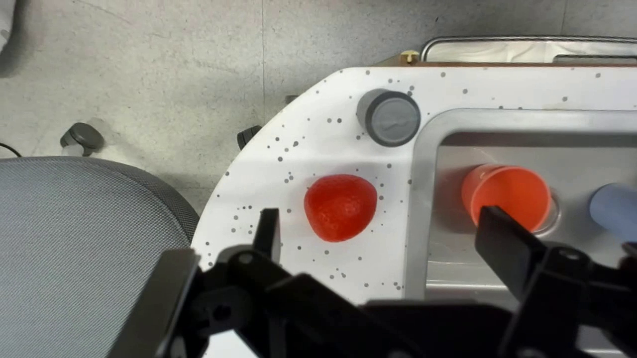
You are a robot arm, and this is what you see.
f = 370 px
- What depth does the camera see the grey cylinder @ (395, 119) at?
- around 17.8 cm
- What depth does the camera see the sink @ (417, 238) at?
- around 24.5 cm
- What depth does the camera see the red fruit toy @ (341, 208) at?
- around 21.0 cm
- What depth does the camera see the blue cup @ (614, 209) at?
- around 28.7 cm
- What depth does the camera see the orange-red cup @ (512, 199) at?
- around 29.0 cm
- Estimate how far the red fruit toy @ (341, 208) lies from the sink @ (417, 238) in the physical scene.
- around 6.8 cm
